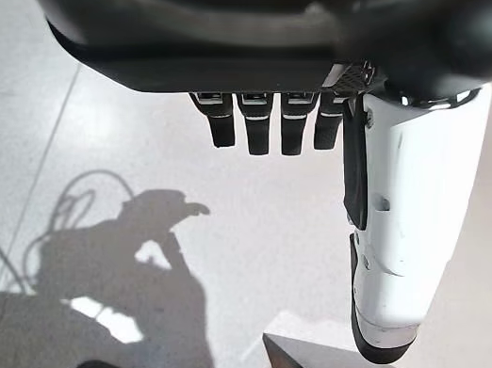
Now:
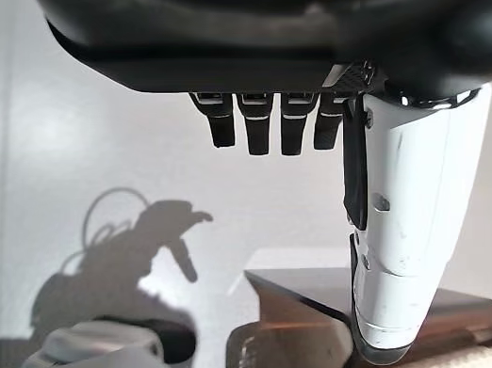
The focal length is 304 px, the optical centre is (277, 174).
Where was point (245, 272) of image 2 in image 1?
[264, 336]
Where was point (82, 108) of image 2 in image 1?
[142, 113]
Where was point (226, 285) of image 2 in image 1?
[240, 347]
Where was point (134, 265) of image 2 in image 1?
[148, 299]
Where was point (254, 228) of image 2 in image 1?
[284, 285]
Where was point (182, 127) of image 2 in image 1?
[235, 156]
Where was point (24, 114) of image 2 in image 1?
[83, 105]
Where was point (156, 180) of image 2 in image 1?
[196, 206]
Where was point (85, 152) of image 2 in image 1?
[132, 158]
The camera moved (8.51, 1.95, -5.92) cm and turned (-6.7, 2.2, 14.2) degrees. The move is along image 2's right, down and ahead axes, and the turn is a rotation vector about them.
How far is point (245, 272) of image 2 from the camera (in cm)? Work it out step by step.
In image 1: (264, 336)
Lens distortion: small
With the camera's turn undone = (264, 336) rotated by (6.7, -2.2, -14.2) degrees = (287, 293)
Shift in x = 287 − 245 = 42 px
Pixels from centre = 287 − 277 = 10 px
Depth = (focal length × move right − pixels from centre × move ahead) ÷ shift = (304 × 8.51 − 10 × (-5.92)) ÷ 42 = (2587.04 − (-59.2)) ÷ 42 = 2646.24 ÷ 42 = 63.0 cm
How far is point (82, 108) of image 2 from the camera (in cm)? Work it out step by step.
In image 1: (142, 113)
Lens distortion: small
With the camera's turn undone = (142, 113) rotated by (6.7, -2.2, -14.2) degrees = (108, 112)
Shift in x = 108 − 82 = 26 px
Pixels from centre = 108 − 277 = -169 px
Depth = (focal length × move right − pixels from centre × move ahead) ÷ shift = (304 × 8.51 − (-169) × (-5.92)) ÷ 26 = (2587.04 − 1000.48) ÷ 26 = 1586.56 ÷ 26 = 61.0 cm
